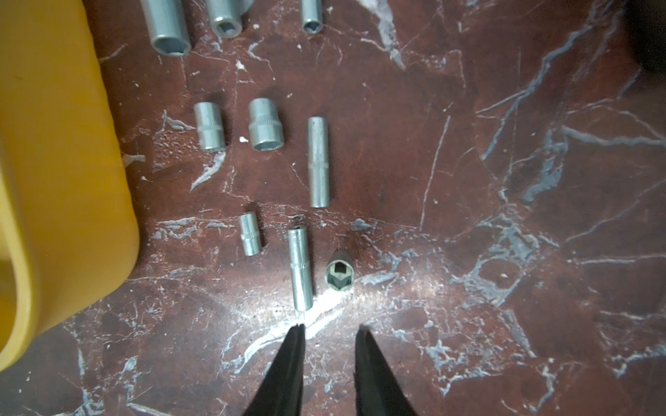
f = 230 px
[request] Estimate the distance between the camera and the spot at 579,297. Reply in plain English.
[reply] 13.0 cm or so.
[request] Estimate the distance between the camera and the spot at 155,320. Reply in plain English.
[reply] 16.9 cm or so.
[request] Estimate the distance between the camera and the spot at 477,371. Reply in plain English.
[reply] 14.2 cm or so.
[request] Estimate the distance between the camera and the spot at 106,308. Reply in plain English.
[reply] 17.4 cm or so.
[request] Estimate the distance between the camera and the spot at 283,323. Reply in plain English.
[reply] 15.6 cm or so.
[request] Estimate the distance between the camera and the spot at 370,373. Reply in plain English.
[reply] 6.9 cm or so.
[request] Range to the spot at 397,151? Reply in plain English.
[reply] Close to 13.4 cm.
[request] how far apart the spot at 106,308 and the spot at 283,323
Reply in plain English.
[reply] Roughly 13.6 cm in a straight line.
